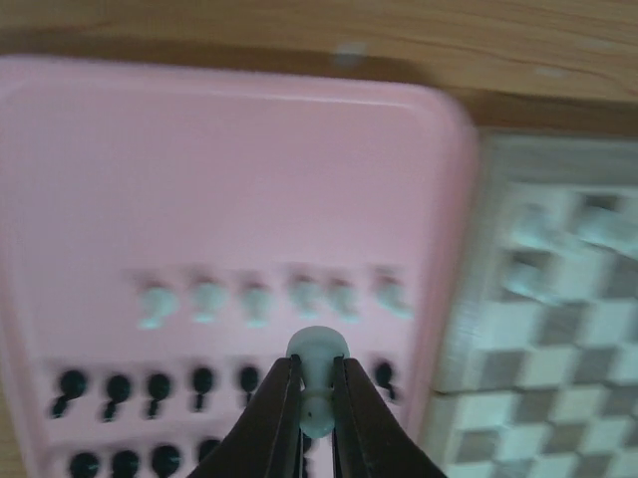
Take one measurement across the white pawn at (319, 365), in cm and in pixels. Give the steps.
Physical size ≈ 2.4 cm
Edge pixels: (312, 327), (332, 430)
Apparent size = √((332 − 312)² + (430 − 327)²) = 105 px
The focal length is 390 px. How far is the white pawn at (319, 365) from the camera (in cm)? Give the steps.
Depth = focal length × physical size ÷ apparent size = 390 × 2.4 ÷ 105 = 8.9 cm
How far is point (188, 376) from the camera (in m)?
0.217
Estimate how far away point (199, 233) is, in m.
0.189
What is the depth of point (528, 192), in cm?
18.3
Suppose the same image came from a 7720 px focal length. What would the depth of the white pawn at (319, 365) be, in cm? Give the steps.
Depth = focal length × physical size ÷ apparent size = 7720 × 2.4 ÷ 105 = 176.5 cm
